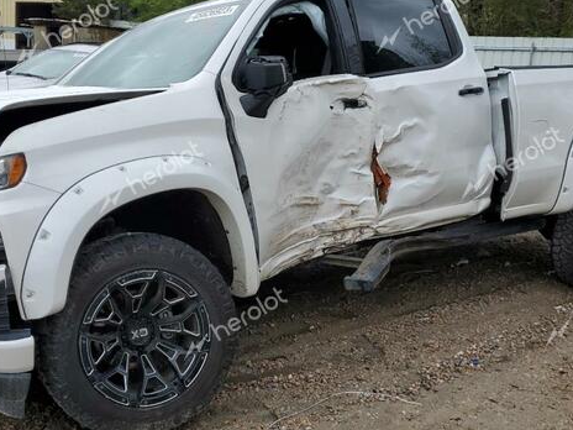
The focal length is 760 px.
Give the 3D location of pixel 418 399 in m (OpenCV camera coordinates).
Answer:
(0.66, 0.92, 3.84)

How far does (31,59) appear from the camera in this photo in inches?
465

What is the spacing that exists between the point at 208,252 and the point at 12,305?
3.47 ft

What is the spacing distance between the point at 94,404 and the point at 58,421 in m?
0.47

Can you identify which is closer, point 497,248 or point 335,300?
point 335,300

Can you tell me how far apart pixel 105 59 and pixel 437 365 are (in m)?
2.62

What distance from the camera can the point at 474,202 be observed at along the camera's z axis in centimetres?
491

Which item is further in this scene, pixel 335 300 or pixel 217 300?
pixel 335 300

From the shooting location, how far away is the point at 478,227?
5.06 meters

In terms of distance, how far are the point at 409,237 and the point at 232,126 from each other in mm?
1515

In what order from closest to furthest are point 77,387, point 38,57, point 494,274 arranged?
point 77,387, point 494,274, point 38,57

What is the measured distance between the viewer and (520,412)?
12.3 ft

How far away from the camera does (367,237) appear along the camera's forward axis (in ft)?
14.1

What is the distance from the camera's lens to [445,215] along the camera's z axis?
4720 mm

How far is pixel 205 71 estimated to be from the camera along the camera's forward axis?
361 cm

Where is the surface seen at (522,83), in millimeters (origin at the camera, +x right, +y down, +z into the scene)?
(1493, -832, 4935)

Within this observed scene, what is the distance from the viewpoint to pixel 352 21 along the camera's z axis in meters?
4.34

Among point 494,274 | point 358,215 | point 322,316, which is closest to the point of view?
point 358,215

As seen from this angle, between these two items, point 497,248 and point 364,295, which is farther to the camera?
point 497,248

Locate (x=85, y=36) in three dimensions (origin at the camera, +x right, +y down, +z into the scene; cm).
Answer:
(-1028, -914, 3859)

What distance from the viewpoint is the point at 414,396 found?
3878 millimetres

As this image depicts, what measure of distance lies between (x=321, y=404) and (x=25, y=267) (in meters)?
1.65

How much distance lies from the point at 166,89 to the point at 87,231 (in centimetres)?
80
